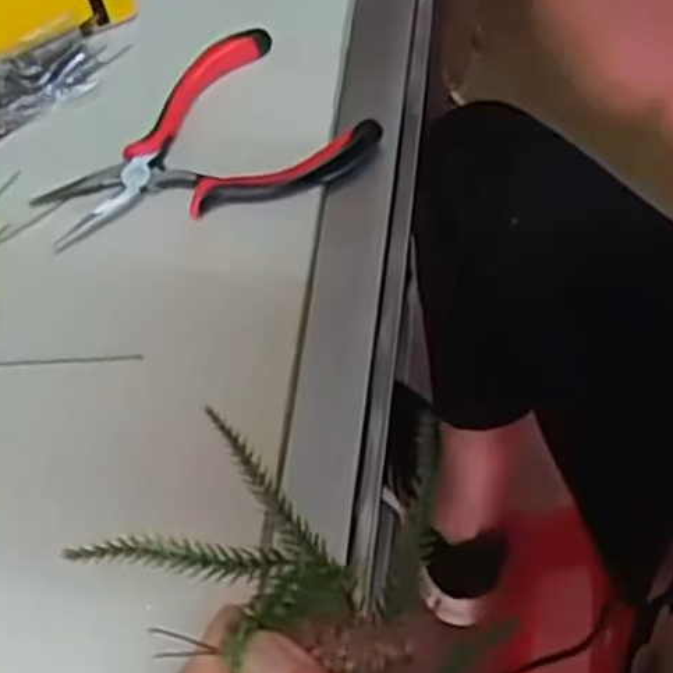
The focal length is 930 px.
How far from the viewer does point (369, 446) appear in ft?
1.976

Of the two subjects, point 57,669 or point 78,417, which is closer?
point 57,669

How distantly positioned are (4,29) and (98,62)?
0.167ft

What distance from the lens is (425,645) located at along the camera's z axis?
913 mm

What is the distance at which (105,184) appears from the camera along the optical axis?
1.302ft

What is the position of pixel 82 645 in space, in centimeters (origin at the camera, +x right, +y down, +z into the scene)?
(-8.8, 10.7, 34.1)

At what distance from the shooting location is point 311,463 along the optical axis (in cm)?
59.0

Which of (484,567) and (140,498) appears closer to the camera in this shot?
(140,498)

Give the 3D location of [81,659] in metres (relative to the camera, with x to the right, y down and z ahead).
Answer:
(-0.088, 0.111, 0.340)

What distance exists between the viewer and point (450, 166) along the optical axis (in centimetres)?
68.4

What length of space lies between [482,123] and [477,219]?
3.25 inches

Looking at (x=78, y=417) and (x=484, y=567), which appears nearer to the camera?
(x=78, y=417)

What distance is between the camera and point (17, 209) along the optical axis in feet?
1.322

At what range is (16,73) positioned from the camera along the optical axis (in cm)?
41.7

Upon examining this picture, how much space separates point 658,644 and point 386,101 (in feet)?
1.000

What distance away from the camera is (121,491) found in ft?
1.194

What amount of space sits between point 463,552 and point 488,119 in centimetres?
41.3

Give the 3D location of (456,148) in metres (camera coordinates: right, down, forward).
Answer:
(0.089, -0.139, 0.673)

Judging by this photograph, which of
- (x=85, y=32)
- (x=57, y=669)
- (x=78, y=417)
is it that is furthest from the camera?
(x=85, y=32)

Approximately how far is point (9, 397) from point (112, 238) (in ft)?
0.251

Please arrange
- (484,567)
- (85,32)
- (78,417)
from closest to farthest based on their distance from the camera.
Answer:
(78,417) → (85,32) → (484,567)

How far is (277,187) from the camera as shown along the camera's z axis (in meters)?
0.393

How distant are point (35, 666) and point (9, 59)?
25.7cm
